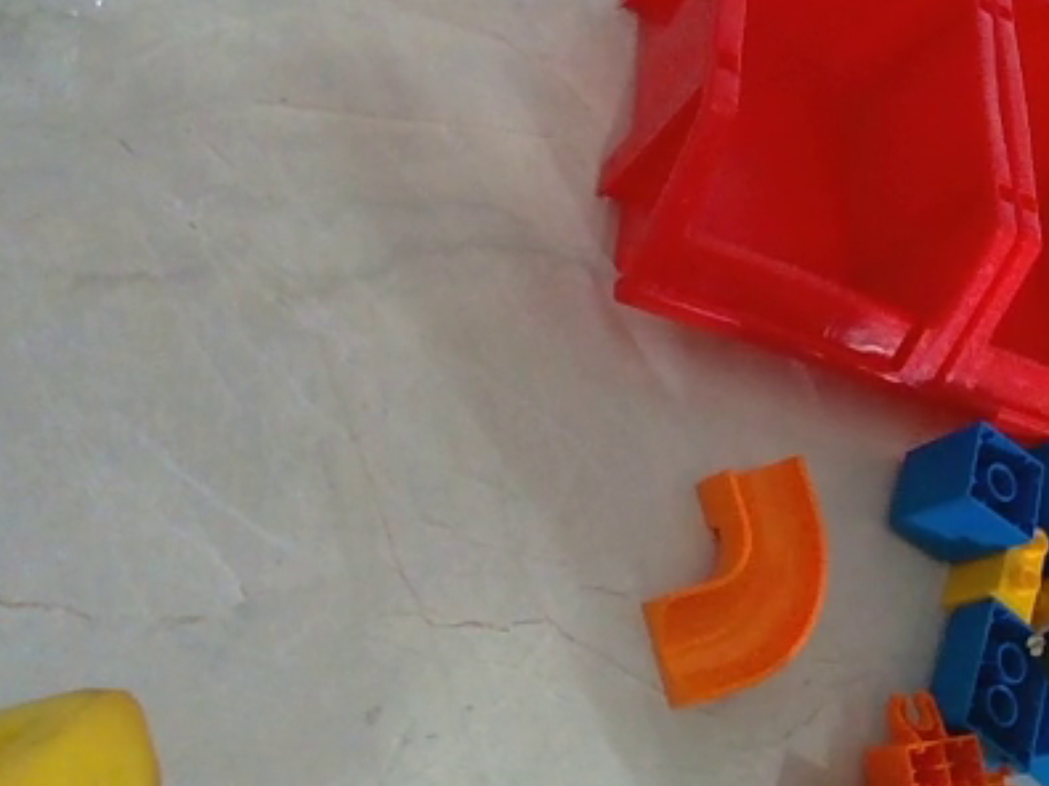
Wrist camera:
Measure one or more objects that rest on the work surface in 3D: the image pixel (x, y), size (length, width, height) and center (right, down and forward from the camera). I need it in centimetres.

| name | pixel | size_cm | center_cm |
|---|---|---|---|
| orange curved pipe | [715, 638] | [8.3, 4.7, 1.8] | [6.7, 5.8, 32.0] |

